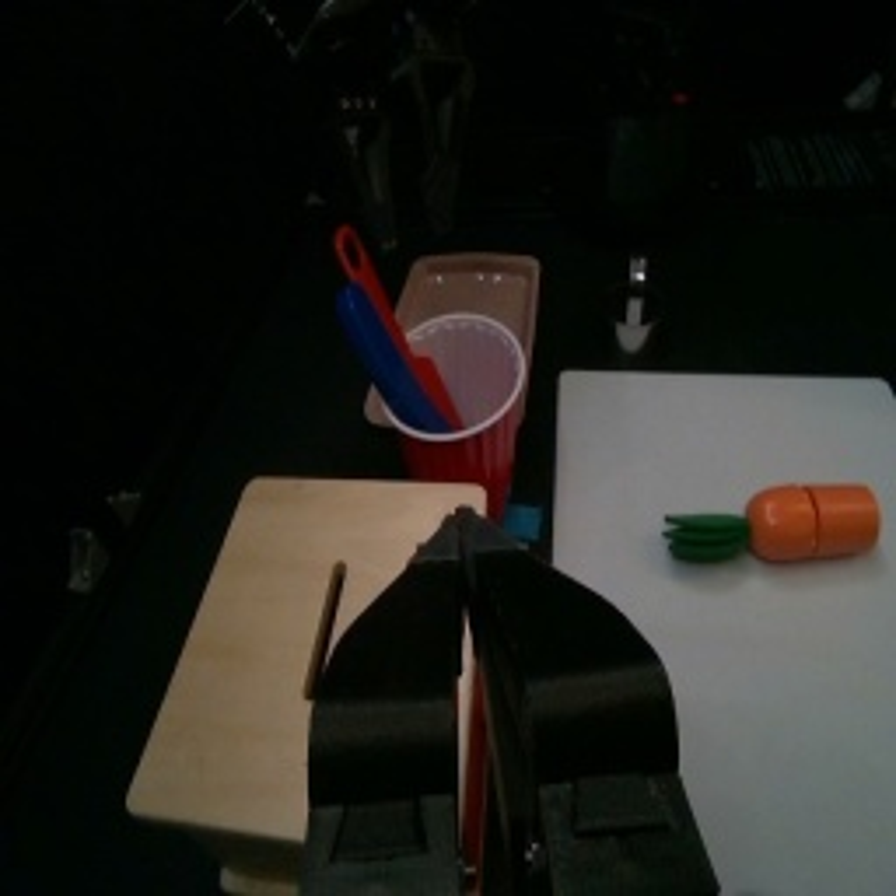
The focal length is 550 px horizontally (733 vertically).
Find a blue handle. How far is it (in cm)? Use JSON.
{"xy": [397, 383], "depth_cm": 34.9}
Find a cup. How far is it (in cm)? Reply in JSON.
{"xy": [481, 362], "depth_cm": 41.3}
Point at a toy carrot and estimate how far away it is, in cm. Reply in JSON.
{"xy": [778, 523], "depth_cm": 34.4}
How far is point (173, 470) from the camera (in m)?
0.49
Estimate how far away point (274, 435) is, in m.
0.51
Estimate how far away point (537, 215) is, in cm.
66.4
